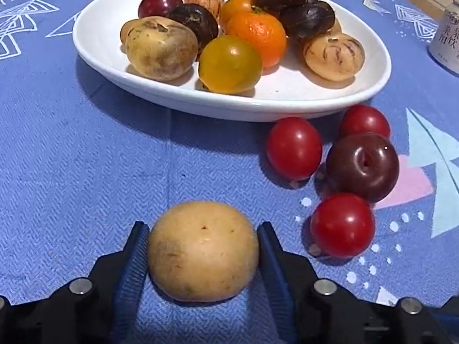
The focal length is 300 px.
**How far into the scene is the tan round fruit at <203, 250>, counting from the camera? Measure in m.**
Close to 0.099 metres.

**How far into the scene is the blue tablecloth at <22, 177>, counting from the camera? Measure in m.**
Close to 0.147 metres.

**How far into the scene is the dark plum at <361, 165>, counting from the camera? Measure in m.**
Close to 0.128 metres.

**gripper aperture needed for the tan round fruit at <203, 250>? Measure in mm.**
Probably around 42 millimetres.

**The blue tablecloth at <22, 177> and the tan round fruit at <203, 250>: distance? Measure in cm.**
They're about 11.5 centimetres apart.

